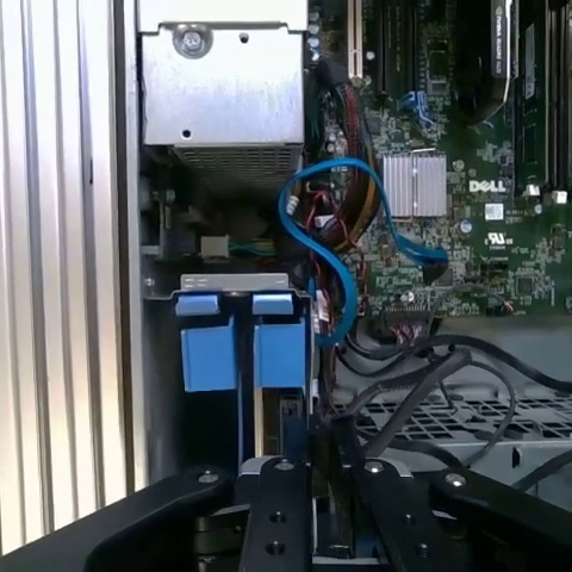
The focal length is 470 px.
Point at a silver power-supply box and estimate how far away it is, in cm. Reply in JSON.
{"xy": [223, 62], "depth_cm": 18.2}
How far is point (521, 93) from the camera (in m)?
0.321
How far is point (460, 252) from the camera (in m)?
0.333
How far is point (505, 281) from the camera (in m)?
0.336
